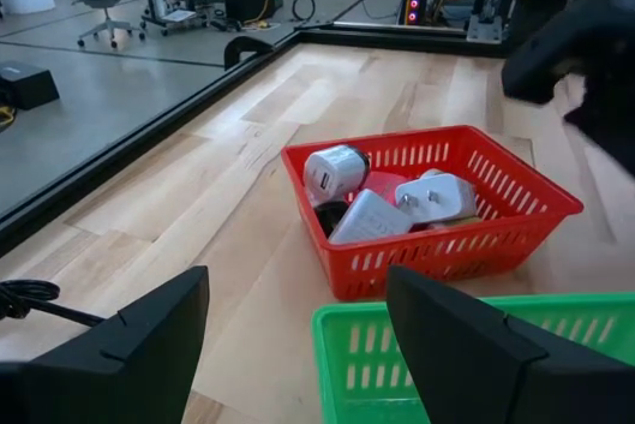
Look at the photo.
Q1. How far away from the viewer does the red basket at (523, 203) sit, in inches?
A1. approx. 9.9 inches

Q2. How much lateral travel brings the tool tip in line with the red basket, in inches?
A2. 6.2 inches to the right

